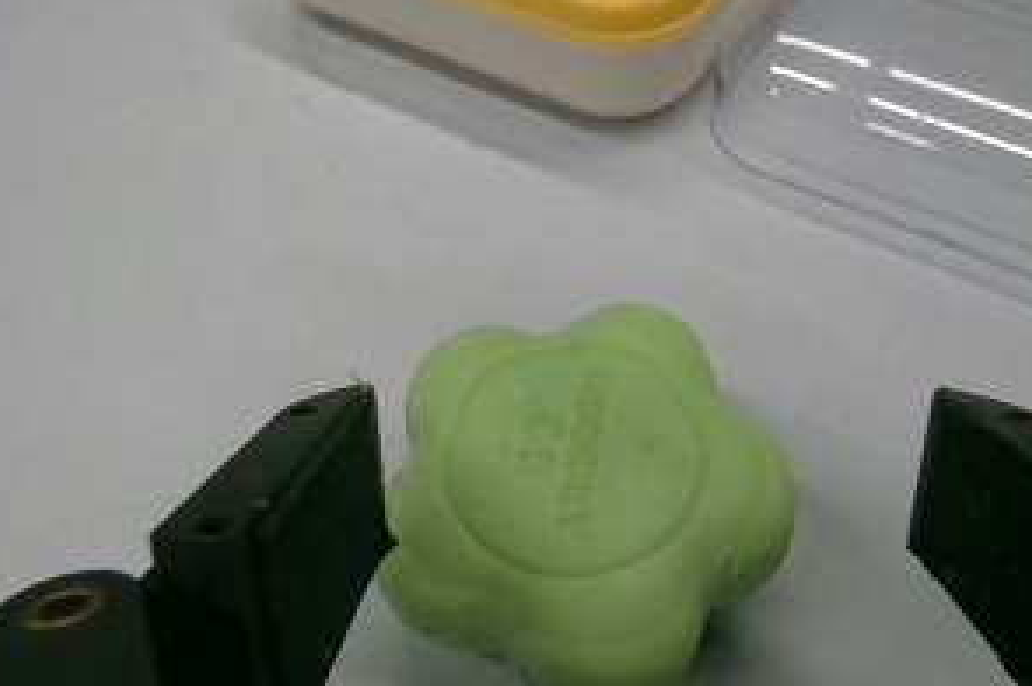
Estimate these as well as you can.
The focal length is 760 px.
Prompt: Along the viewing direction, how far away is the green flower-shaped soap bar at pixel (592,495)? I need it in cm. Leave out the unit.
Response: 10.7

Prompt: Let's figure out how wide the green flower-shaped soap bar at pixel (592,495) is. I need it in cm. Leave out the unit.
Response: 6.1

